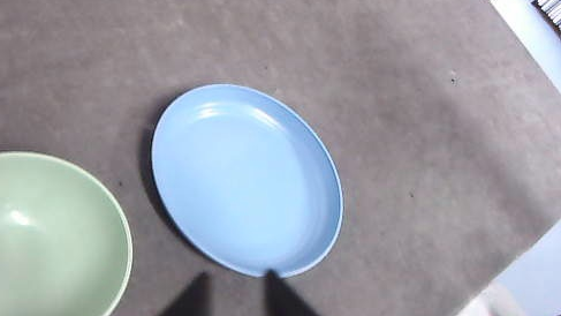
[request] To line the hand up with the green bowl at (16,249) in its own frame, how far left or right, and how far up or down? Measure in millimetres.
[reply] 161 mm to the left; 122 mm down
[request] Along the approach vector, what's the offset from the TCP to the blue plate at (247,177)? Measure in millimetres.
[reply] 363 mm
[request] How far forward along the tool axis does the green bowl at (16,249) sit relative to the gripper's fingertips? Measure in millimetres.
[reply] 227 mm
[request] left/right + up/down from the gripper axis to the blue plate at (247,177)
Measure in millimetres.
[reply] 7 mm to the right; 121 mm down
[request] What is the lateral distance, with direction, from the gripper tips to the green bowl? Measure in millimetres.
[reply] 161 mm to the left
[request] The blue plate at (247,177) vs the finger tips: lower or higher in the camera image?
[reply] higher
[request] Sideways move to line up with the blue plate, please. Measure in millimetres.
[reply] 7 mm to the right
